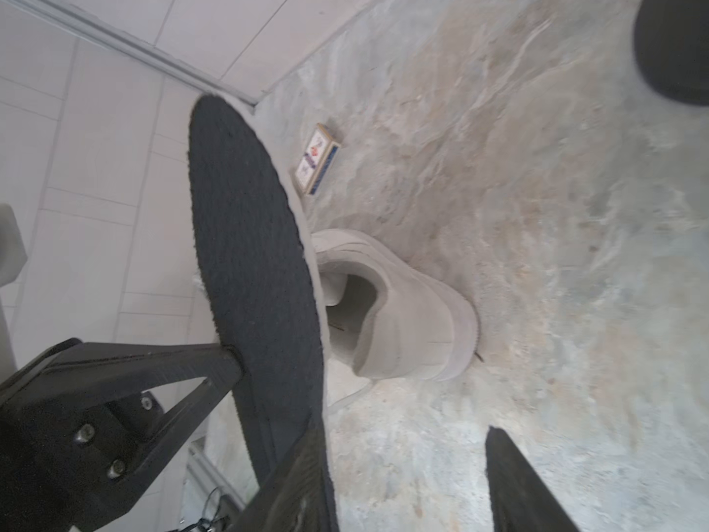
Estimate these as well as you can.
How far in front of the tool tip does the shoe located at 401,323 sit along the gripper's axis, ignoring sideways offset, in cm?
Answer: 12.0 cm
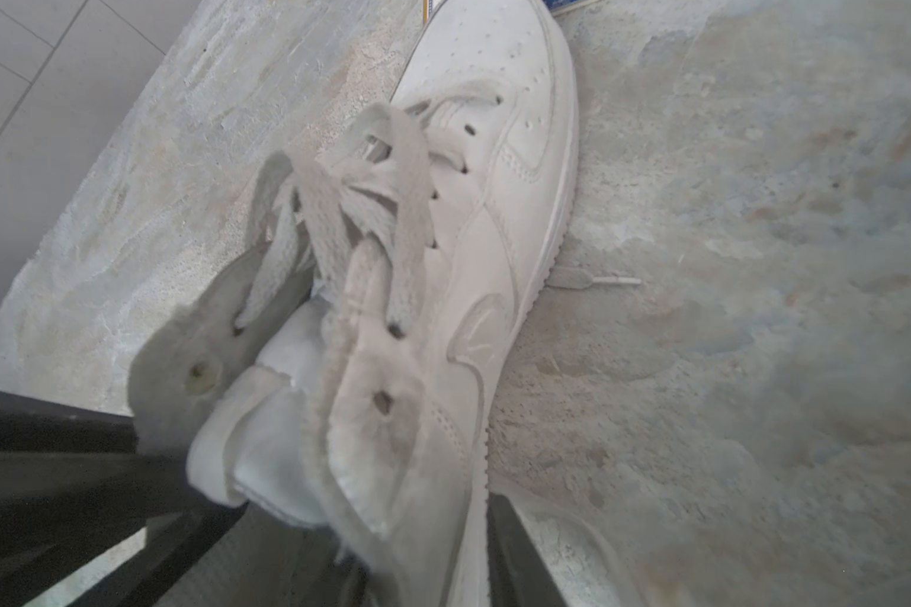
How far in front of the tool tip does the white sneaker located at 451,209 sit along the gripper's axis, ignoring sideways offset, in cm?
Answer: 5.5 cm
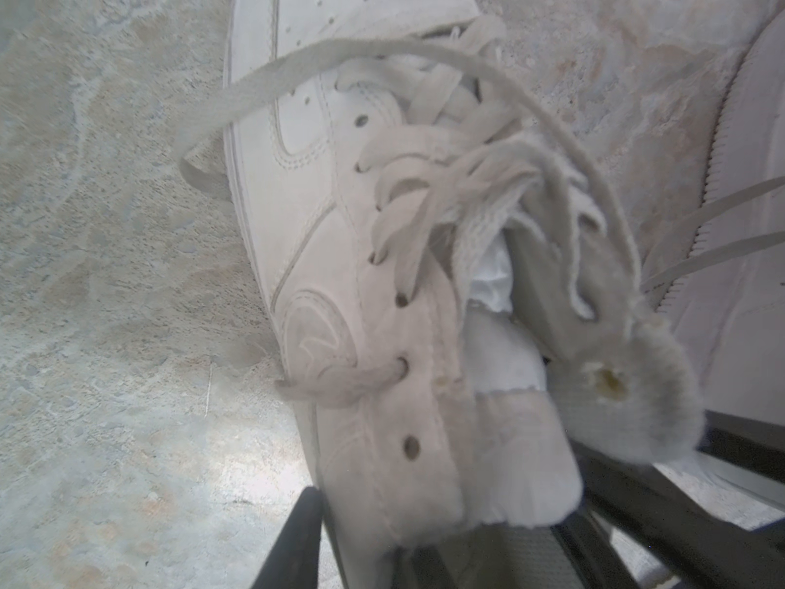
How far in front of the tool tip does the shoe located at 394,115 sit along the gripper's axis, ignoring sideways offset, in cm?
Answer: 5.4 cm
